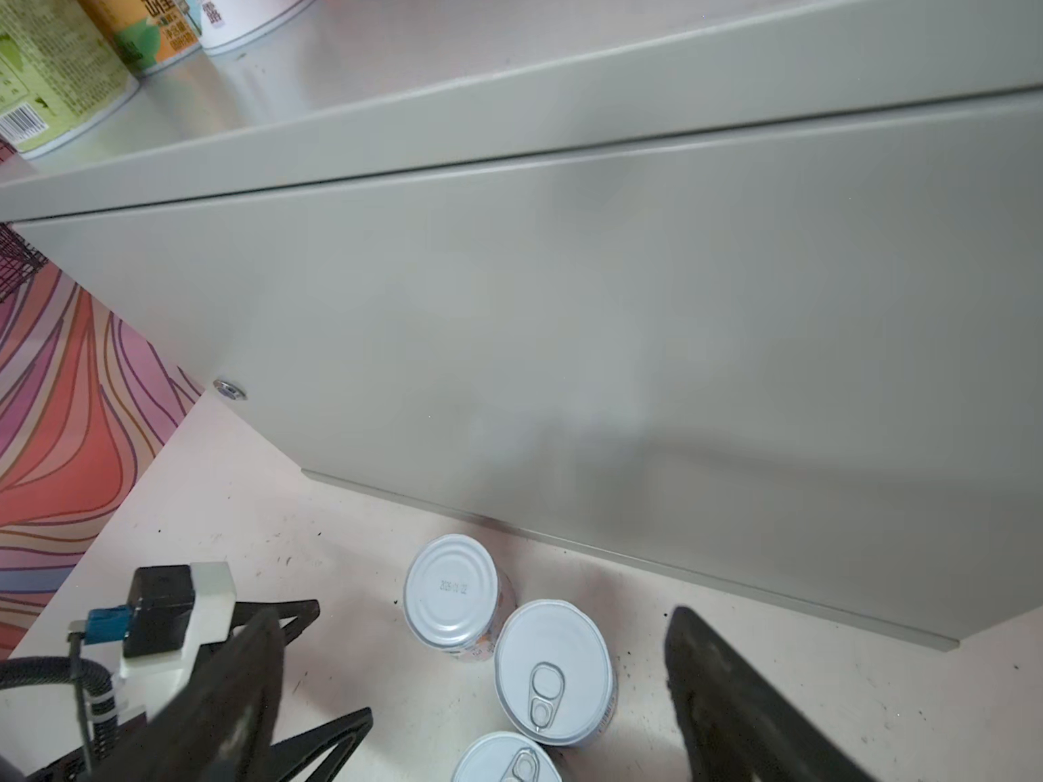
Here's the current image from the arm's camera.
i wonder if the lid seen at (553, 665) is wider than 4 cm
yes
